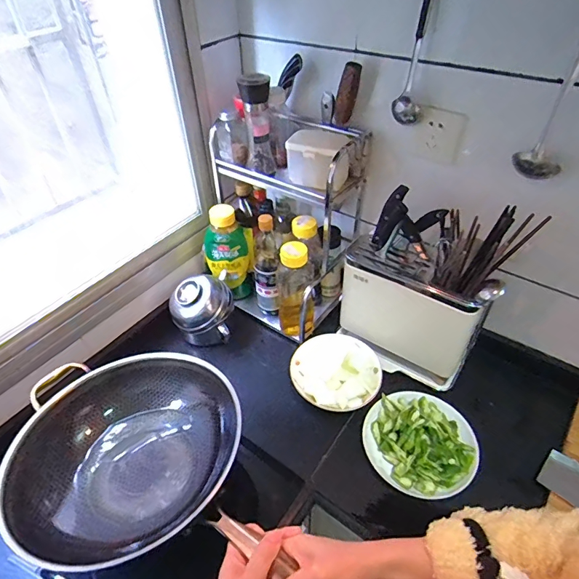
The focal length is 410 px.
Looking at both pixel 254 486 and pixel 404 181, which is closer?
pixel 254 486

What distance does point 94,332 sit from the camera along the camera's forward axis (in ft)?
3.07

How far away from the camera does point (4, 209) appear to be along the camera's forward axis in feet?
3.58

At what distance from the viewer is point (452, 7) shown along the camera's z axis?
665 mm

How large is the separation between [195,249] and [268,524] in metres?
0.62

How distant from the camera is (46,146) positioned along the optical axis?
44.49 inches

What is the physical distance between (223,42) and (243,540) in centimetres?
89.7

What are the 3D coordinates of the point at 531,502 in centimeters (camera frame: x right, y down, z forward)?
(39.2, 34.5, 66.9)

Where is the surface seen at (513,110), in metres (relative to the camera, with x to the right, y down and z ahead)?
(0.362, -0.288, 0.665)

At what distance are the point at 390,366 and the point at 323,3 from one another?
27.44 inches

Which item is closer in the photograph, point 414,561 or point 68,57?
point 414,561

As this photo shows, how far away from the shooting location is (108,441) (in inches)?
26.84

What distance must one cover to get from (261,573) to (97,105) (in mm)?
1243

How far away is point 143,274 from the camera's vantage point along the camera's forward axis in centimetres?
99.4

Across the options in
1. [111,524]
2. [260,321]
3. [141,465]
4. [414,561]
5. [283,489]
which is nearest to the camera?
[414,561]

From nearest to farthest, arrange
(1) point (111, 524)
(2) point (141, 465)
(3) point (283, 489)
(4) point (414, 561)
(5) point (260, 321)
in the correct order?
(4) point (414, 561) < (1) point (111, 524) < (2) point (141, 465) < (3) point (283, 489) < (5) point (260, 321)

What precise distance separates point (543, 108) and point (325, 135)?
1.227 feet

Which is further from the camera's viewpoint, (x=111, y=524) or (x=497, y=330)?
(x=497, y=330)

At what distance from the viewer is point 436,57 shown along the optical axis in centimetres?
78.5

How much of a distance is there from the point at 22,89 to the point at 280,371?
0.94 meters

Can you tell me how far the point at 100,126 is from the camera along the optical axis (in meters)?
1.23

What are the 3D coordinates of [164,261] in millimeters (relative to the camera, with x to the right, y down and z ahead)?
(-305, -68, 1004)

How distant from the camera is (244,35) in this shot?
2.819 feet
